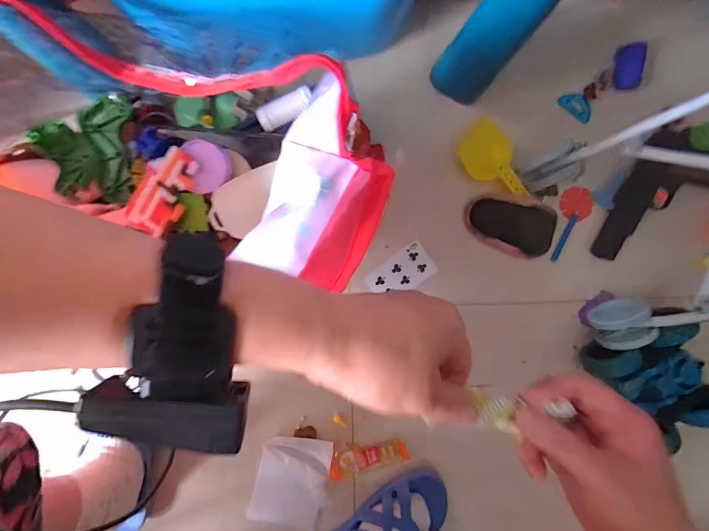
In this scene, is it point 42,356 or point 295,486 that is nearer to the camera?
point 42,356

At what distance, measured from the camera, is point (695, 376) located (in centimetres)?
48.9

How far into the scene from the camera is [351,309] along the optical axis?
17.1cm

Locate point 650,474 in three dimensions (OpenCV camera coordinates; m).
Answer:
(0.178, 0.126, 0.219)

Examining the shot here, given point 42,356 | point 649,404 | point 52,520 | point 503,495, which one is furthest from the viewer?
point 503,495

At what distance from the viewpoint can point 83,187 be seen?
15.30 inches

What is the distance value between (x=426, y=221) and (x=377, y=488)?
0.387 meters

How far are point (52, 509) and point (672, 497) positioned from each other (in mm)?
515

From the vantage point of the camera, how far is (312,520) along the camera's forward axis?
20.58 inches

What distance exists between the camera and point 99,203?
42.1 centimetres

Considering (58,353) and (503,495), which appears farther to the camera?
(503,495)

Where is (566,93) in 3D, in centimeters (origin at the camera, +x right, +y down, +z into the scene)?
(30.0, -24.4, 51.6)

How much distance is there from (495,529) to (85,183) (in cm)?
85.1

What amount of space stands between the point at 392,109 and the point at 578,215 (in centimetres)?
30.3

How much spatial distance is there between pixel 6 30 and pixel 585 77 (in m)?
0.643

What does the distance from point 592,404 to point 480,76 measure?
16.14 inches

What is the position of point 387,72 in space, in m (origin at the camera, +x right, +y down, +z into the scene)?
(0.044, -0.262, 0.494)

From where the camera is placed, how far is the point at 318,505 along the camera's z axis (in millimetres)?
520

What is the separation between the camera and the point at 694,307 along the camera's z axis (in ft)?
1.434

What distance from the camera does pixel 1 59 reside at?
28.5cm

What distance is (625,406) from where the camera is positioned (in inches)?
9.27

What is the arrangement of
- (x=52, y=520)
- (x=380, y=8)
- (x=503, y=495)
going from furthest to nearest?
(x=503, y=495) → (x=380, y=8) → (x=52, y=520)

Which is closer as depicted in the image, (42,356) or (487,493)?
(42,356)
